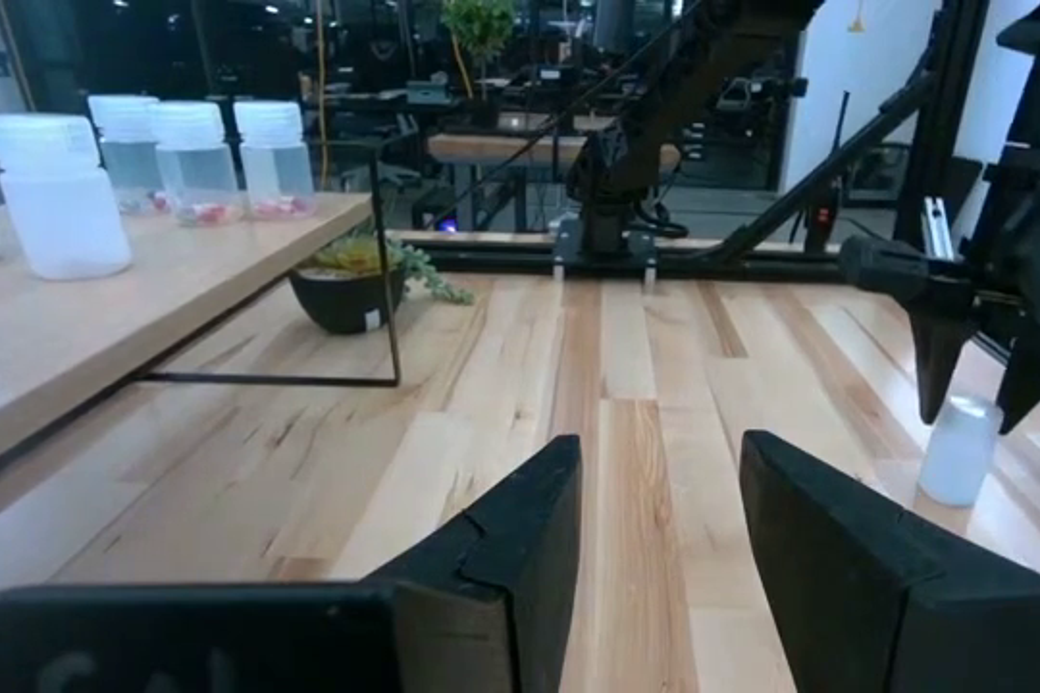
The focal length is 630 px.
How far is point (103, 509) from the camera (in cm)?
34.8
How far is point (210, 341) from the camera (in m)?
0.55
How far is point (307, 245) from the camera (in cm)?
33.4
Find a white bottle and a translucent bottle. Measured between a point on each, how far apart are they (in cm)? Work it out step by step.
White bottle: at (187, 128), depth ≈ 34.7 cm
Translucent bottle: at (54, 183), depth ≈ 24.1 cm
Offset across the image ≈ 6.4 cm
Depth offset = 34.7 - 24.1 = 10.6 cm
Straight-line distance = √(offset across the image² + depth offset²) = √(6.4² + 10.6²) = 12.4 cm
